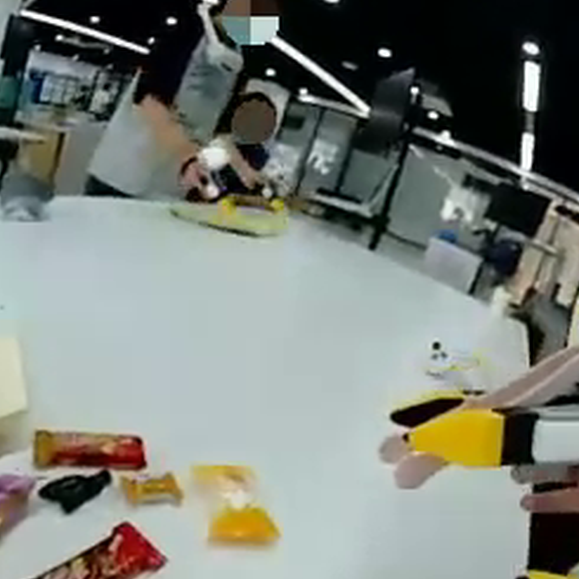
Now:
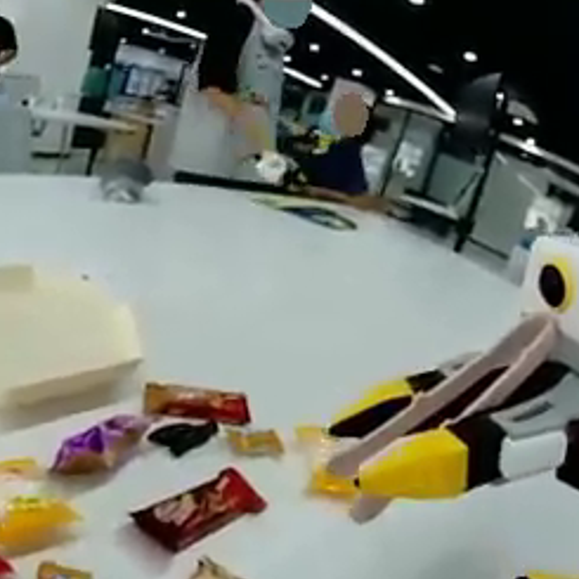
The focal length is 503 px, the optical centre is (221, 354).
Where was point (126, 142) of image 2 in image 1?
[36, 153]
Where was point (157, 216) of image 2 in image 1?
[61, 236]
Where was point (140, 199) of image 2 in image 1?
[42, 218]
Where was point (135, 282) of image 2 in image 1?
[30, 313]
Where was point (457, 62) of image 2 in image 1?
[372, 59]
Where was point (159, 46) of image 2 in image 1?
[72, 52]
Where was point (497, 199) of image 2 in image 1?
[412, 192]
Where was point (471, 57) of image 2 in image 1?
[386, 53]
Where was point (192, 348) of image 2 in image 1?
[86, 385]
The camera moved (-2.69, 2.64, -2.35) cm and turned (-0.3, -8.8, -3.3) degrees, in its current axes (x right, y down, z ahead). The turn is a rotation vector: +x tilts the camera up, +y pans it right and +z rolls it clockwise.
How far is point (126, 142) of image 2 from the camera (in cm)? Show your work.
In image 1: (36, 153)
Lens distortion: too large to triangulate
Estimated depth ~ 412.5 cm
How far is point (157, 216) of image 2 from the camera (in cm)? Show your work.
In image 1: (61, 236)
Lens distortion: too large to triangulate
Estimated depth ~ 92.3 cm
